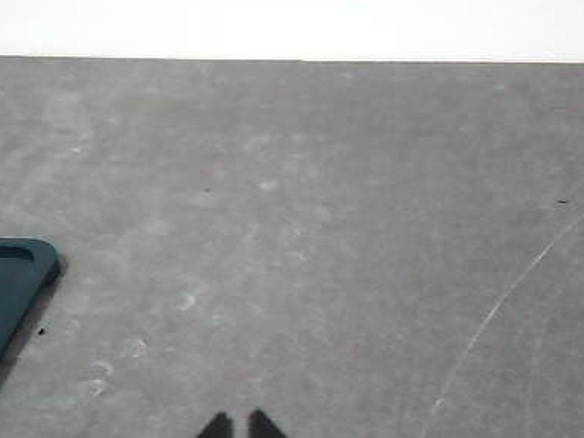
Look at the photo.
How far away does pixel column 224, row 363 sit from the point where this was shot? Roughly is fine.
Approx. 0.30 meters
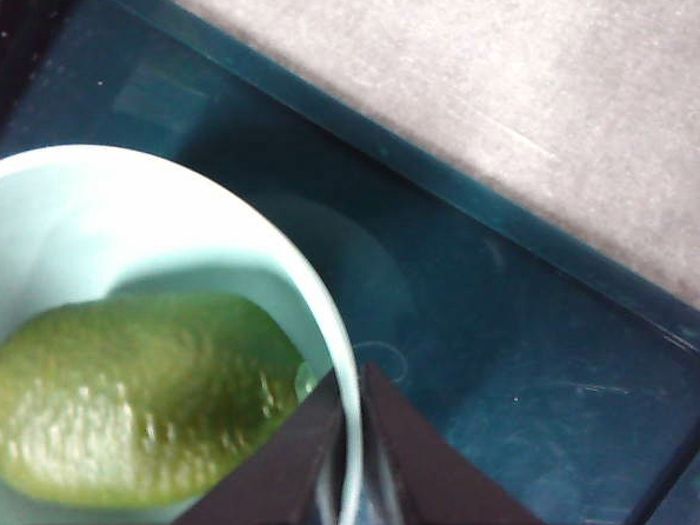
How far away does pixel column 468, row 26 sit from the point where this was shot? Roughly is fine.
Approx. 0.16 meters
